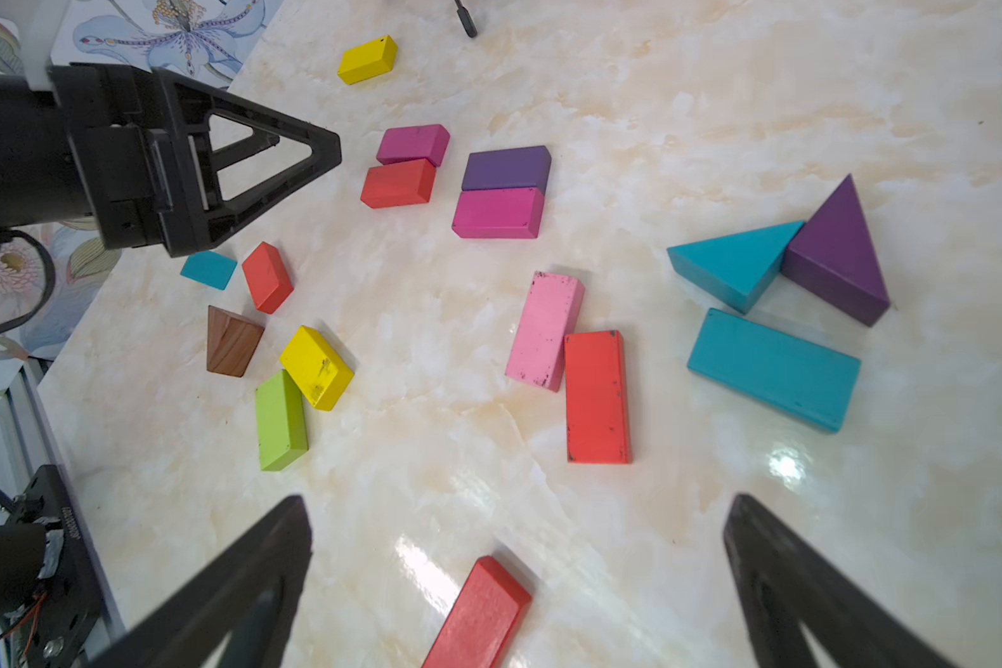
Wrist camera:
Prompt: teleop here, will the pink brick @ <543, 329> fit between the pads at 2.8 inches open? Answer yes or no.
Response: yes

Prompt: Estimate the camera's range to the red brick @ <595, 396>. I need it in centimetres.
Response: 21.5 centimetres

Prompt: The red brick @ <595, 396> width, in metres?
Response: 0.031 metres

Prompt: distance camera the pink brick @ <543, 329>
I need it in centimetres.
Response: 24.1 centimetres

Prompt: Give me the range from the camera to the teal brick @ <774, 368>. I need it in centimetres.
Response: 18.5 centimetres

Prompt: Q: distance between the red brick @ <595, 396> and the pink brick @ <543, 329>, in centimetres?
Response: 4.6 centimetres

